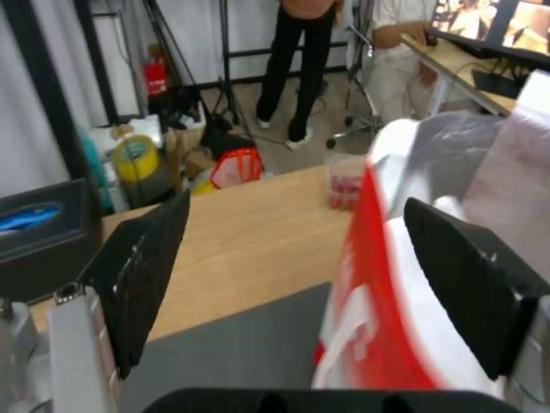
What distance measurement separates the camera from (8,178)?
22.25 inches

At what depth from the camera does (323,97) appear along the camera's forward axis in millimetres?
2759

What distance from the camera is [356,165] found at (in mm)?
655

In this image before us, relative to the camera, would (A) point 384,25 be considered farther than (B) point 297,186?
Yes

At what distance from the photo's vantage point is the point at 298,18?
68.80 inches

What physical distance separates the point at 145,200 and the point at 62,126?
28.6 centimetres

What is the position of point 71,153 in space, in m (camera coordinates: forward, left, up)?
(0.626, 0.463, 0.097)

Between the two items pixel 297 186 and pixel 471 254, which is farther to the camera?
pixel 297 186

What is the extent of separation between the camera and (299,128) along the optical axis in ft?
7.07

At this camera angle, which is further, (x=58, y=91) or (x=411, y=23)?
(x=411, y=23)

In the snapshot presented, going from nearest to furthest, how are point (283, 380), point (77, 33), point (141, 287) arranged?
point (141, 287) < point (283, 380) < point (77, 33)

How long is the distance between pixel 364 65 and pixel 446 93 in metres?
0.66

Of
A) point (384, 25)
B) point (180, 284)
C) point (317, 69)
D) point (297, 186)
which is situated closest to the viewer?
point (180, 284)

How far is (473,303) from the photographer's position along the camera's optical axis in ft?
0.29

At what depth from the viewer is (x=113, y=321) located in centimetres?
7.4

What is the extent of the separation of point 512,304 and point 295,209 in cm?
56.9

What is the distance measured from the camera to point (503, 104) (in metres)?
1.03

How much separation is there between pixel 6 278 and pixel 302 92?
186.7 centimetres

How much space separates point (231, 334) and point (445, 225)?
1.340 feet

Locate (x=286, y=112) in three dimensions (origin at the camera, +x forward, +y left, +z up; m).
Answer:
(2.539, -0.112, 0.669)

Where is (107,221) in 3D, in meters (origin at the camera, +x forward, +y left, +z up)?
(0.595, 0.360, -0.019)

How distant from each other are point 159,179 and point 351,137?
180.0 cm

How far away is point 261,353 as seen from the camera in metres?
0.44
